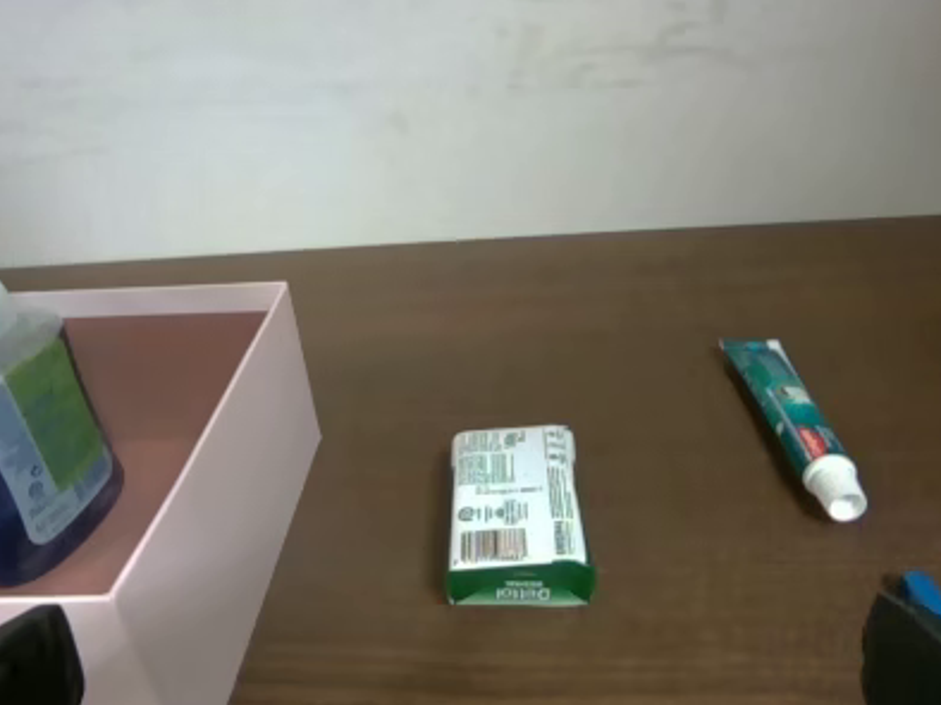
Should you shift left or right to be lined up with the green soap packet?
Answer:
Right.
Distance the end effector must still advance to draw even with the green soap packet? Roughly is fine. Spell it out.
Answer:
Sixteen centimetres.
Compute the distance between the fingertips and the teal toothpaste tube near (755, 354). Roughly is fine. Spell it out.
Answer:
Thirty-seven centimetres.
